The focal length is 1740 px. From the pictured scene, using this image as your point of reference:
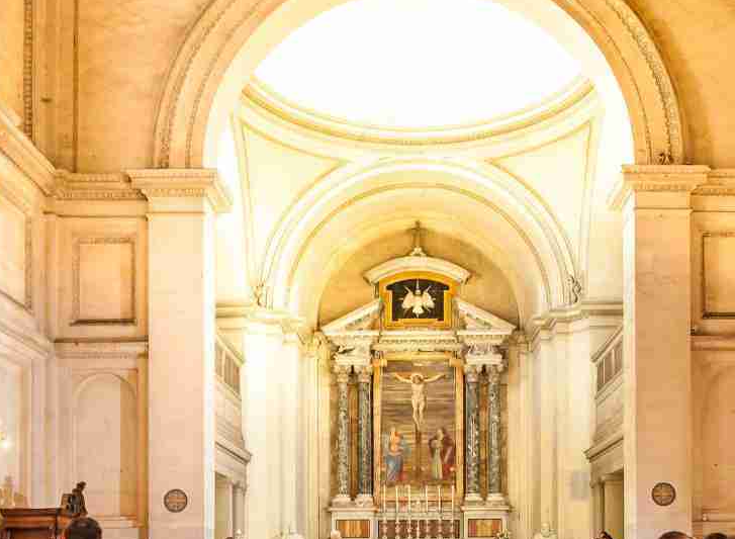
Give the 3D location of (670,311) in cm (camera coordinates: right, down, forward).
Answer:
(378, 53, 2159)

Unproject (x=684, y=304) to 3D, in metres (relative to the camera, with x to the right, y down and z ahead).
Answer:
(3.95, 0.44, 21.56)

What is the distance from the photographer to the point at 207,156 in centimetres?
2215

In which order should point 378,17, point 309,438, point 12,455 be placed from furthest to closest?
1. point 309,438
2. point 378,17
3. point 12,455

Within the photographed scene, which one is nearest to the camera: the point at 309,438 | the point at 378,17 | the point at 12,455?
the point at 12,455

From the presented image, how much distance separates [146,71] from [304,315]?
1572 cm

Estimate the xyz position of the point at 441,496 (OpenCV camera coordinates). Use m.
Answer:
(1.64, 5.02, 38.79)

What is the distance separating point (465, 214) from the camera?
3585cm

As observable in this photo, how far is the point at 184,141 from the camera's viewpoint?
2191cm

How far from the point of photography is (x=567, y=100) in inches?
1232

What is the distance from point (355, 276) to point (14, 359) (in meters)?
20.9

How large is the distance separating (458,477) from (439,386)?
2.20 m

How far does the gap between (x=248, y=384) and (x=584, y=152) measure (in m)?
7.60

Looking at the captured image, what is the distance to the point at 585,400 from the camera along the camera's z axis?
32.7 metres

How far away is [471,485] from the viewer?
38.6 metres

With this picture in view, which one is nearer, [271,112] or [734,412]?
[734,412]

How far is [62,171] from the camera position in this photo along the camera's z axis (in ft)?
71.1

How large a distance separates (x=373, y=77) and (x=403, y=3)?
261cm

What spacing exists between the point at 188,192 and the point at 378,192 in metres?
13.0

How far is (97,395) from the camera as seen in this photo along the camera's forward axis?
21.8 m

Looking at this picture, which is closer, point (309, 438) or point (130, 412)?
point (130, 412)

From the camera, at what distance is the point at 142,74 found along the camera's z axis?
22.0 m

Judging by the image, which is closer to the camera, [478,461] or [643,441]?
[643,441]
